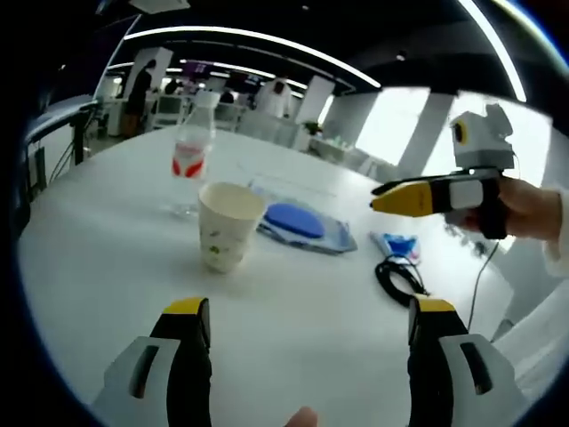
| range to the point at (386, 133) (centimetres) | 327 |
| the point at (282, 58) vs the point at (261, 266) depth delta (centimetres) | 333 |
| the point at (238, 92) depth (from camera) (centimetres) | 255 |
